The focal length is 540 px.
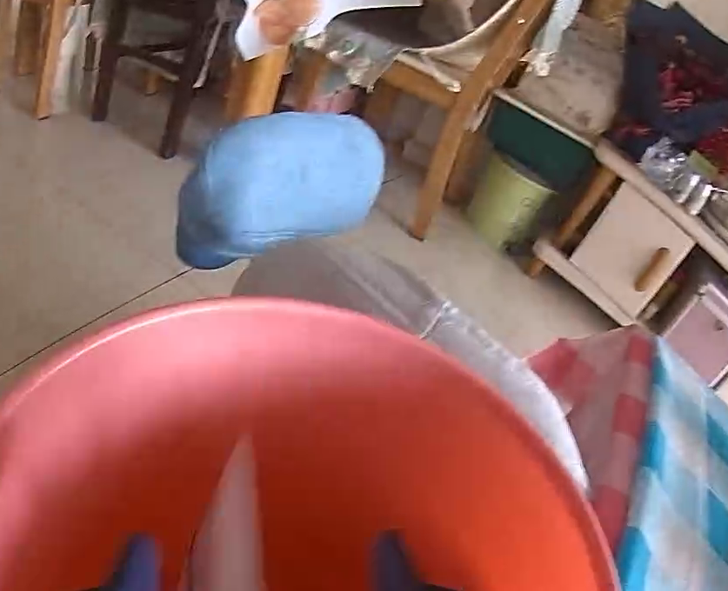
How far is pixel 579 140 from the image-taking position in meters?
1.31

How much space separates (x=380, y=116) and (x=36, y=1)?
1157 mm

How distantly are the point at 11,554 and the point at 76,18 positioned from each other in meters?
1.53

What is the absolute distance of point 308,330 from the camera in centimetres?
19.1

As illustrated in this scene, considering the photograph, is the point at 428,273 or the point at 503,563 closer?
the point at 503,563

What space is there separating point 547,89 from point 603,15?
366mm

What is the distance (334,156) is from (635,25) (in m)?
1.18

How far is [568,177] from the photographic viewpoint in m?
1.38

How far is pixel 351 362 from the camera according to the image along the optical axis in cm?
19.7

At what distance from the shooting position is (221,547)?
146 mm

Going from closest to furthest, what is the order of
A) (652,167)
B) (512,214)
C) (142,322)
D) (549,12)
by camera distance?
(142,322), (549,12), (652,167), (512,214)

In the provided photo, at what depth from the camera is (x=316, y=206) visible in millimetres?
482

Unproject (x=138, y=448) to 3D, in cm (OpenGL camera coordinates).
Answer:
(-7.8, -5.2, -16.8)

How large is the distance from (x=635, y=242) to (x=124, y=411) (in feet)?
4.55

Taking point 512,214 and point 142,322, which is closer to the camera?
point 142,322

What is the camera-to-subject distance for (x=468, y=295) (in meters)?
1.28

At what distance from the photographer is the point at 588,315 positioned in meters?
1.46

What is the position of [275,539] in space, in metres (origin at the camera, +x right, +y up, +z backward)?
(-0.035, -0.100, -0.201)

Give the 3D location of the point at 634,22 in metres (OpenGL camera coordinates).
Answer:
(0.730, 0.750, -1.149)

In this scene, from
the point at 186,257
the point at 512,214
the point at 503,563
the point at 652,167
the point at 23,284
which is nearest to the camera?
the point at 503,563

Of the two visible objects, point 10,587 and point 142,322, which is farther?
point 142,322

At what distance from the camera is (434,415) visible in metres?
0.20

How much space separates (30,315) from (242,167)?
596mm
